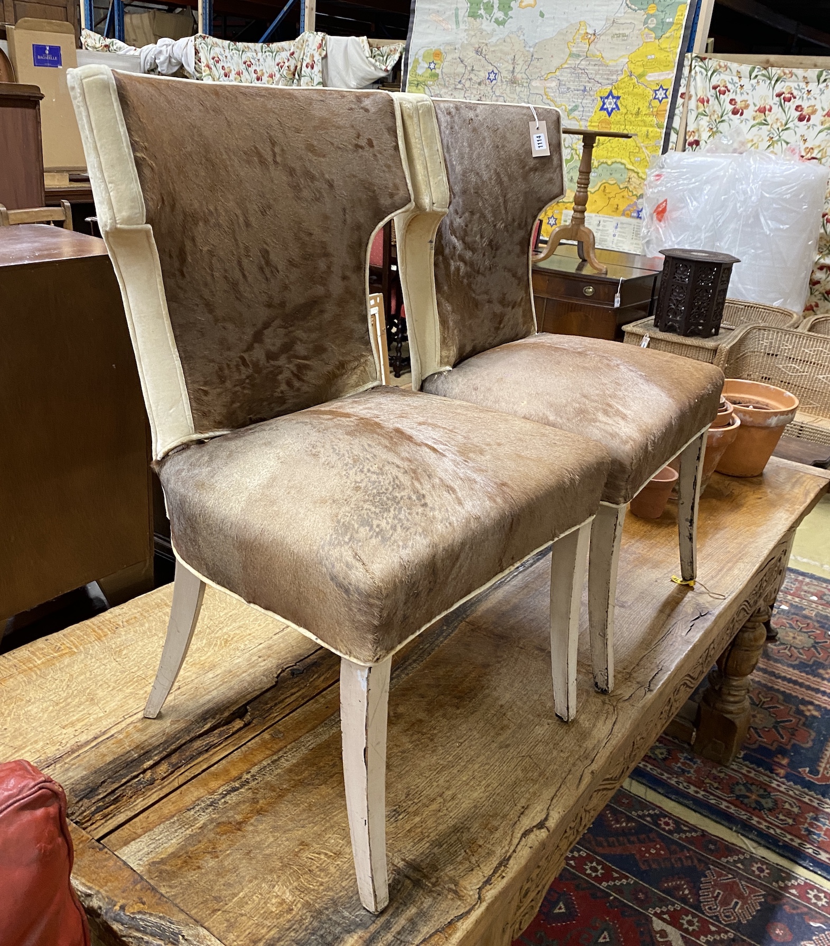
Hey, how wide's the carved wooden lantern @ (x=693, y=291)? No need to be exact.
0.3m
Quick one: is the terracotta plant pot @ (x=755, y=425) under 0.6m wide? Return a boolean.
true
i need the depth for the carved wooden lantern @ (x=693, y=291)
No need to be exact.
3.9m
